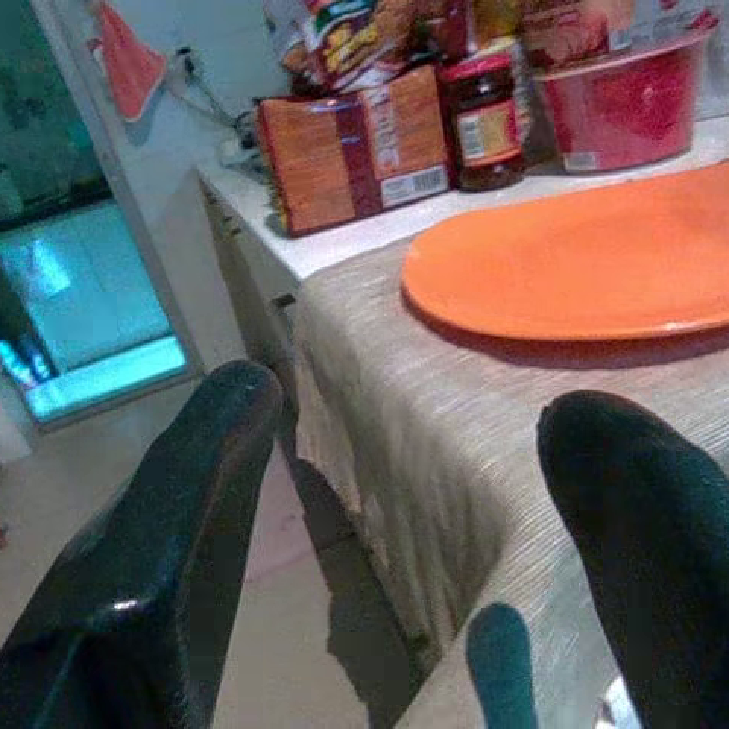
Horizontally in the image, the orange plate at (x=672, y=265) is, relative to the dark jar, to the right.
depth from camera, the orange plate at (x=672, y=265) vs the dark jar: closer
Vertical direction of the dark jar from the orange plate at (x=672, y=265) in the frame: up
